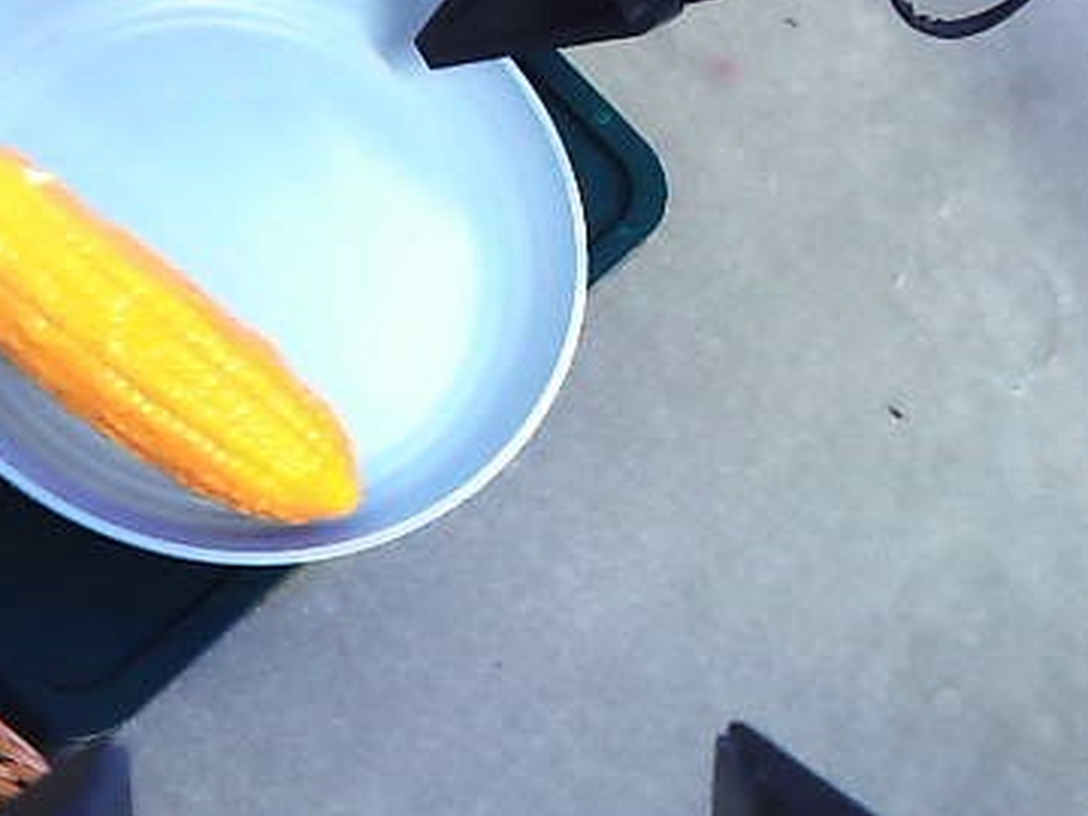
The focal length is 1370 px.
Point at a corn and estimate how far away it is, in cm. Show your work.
Pixel: (74, 300)
Edges: (78, 413), (186, 275)
Size in the image = √((186 − 78)² + (413 − 275)²) = 175 px
Real size ≈ 4.6 cm
Distance from the camera = focal length × real size / size in the image = 1370 × 4.6 / 175 = 36.0 cm
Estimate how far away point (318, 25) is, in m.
0.435
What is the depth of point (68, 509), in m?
0.350
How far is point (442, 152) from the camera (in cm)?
43.7
